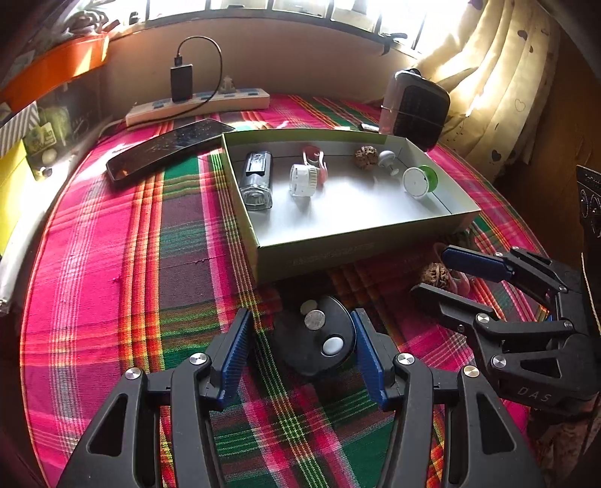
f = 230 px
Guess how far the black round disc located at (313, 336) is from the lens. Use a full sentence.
The distance from the camera to the black round disc located at (313, 336) is 0.112 meters.
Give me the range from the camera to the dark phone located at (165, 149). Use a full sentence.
The distance from the camera to the dark phone located at (165, 149) is 0.205 meters.
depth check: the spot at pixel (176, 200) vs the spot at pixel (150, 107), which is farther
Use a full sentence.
Between the spot at pixel (176, 200) and the spot at pixel (150, 107), the greater distance from the camera belongs to the spot at pixel (150, 107).
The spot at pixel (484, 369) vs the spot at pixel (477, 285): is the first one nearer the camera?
yes
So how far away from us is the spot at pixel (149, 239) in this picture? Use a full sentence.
From where the picture was taken, the spot at pixel (149, 239) is about 0.147 meters away.
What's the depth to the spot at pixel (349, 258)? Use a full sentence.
The picture puts the spot at pixel (349, 258) at a depth of 0.153 meters.
